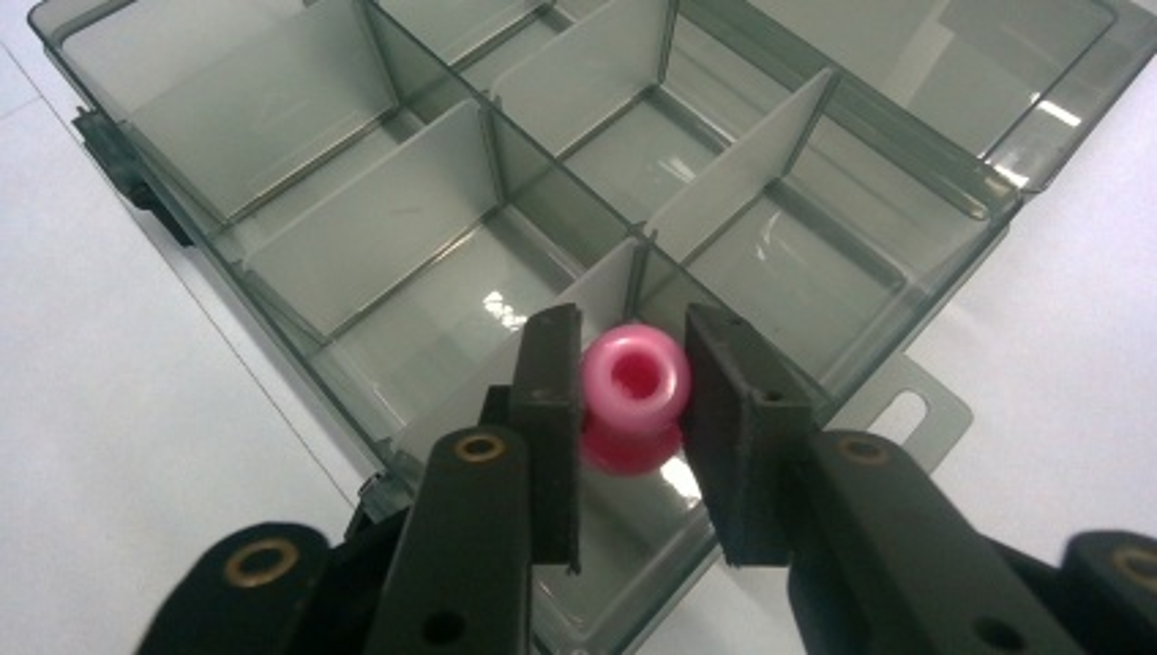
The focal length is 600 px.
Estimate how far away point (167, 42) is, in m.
0.16
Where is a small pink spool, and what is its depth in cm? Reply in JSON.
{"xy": [637, 372], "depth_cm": 9.5}
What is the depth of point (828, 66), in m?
0.13
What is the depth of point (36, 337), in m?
0.15
